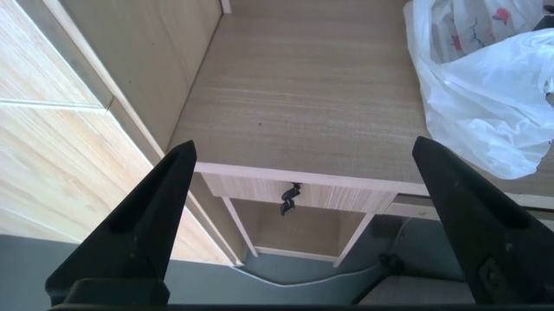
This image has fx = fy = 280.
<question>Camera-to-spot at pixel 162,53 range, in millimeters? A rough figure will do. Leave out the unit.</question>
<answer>333</answer>
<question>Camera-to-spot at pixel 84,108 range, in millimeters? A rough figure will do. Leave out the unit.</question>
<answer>266</answer>
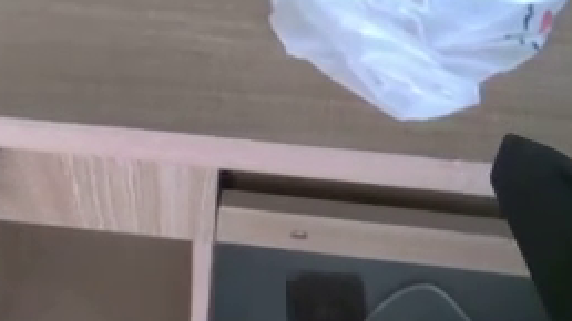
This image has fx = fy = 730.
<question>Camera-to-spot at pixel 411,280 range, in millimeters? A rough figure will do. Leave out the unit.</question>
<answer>1100</answer>
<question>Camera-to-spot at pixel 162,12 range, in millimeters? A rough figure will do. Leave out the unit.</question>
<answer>409</answer>
